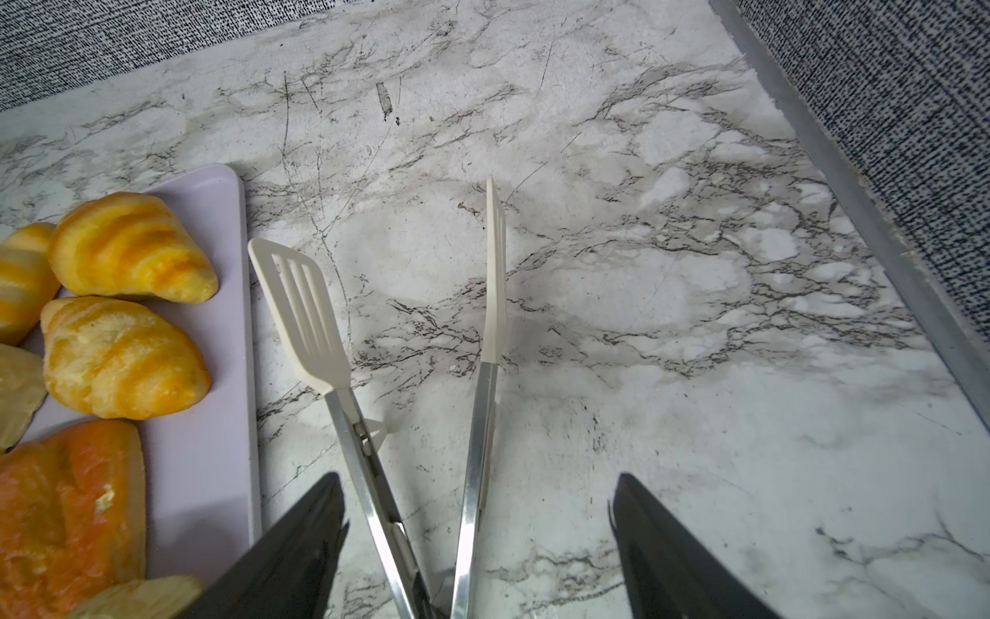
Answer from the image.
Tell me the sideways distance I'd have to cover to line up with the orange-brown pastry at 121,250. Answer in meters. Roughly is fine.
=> Left by 0.24 m
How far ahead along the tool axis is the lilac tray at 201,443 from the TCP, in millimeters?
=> Approx. 100 mm
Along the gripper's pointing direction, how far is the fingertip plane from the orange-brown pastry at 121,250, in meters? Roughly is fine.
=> Approx. 0.17 m
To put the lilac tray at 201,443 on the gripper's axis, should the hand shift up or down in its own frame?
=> Down
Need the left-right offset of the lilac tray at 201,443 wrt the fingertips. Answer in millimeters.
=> Left by 178 mm
